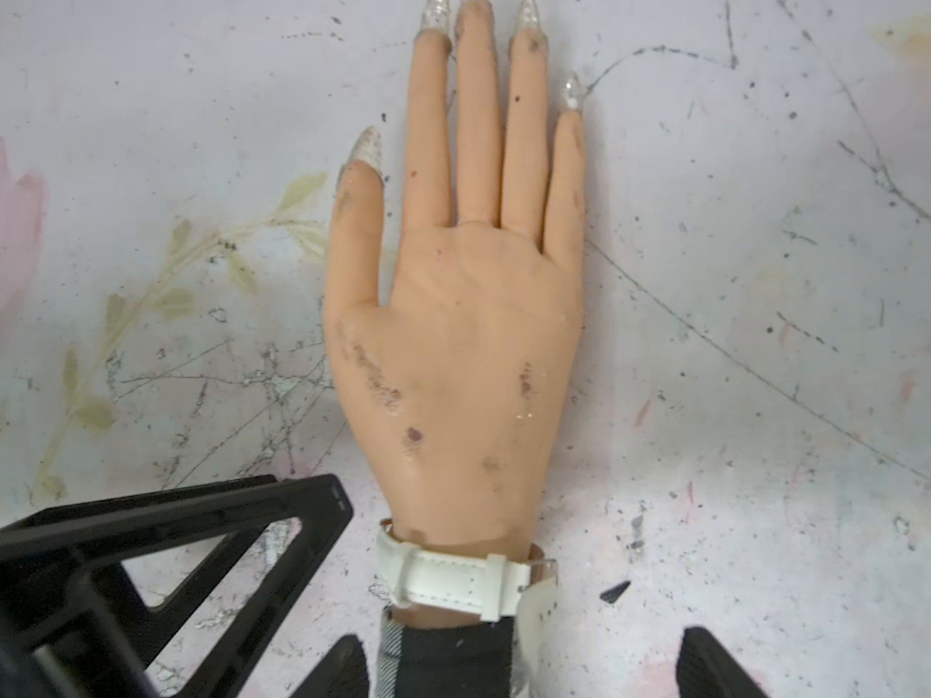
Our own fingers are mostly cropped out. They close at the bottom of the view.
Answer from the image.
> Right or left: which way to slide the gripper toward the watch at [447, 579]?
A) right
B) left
B
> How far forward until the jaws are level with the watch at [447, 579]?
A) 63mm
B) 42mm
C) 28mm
B
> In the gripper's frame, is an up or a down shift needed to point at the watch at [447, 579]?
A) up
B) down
B
